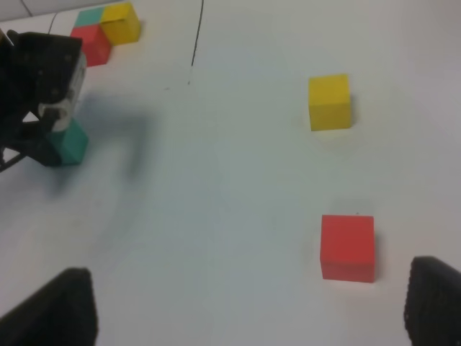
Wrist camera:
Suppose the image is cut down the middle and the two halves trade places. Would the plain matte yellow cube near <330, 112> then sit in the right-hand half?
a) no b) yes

a

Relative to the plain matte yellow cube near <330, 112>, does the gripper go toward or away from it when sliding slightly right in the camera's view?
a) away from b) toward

b

